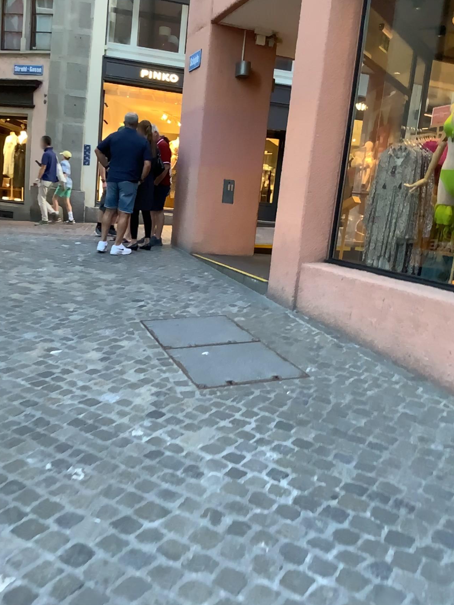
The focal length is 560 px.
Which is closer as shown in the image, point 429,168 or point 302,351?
point 302,351

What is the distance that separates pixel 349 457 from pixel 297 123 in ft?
10.2

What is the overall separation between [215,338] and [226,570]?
234 cm

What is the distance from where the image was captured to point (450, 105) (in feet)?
12.7

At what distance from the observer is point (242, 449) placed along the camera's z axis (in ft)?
8.01

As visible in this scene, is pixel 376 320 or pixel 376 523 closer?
pixel 376 523

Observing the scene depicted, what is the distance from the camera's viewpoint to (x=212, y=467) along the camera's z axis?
2271 mm

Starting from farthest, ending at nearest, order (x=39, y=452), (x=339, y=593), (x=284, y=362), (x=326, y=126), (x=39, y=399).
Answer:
(x=326, y=126), (x=284, y=362), (x=39, y=399), (x=39, y=452), (x=339, y=593)

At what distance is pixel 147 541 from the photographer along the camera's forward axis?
5.88 ft

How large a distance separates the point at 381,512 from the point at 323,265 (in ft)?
8.91

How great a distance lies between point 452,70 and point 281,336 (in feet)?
7.18

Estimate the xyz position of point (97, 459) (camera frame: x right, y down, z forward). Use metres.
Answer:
(-0.53, 0.64, 2.27)

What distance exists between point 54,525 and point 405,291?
2586mm

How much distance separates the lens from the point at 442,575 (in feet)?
5.69

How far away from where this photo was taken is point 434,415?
290 centimetres

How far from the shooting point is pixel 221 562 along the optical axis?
1717 mm

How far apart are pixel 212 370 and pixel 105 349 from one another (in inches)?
30.2

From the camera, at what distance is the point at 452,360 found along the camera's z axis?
319 cm

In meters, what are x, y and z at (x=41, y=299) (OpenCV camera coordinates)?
(-1.59, -0.03, 4.79)

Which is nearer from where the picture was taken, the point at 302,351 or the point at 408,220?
the point at 302,351

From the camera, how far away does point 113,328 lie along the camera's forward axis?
408 cm

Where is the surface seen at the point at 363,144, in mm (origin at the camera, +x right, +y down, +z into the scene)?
(1164, -1353, 4772)

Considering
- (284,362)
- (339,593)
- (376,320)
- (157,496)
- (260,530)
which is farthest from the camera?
(376,320)
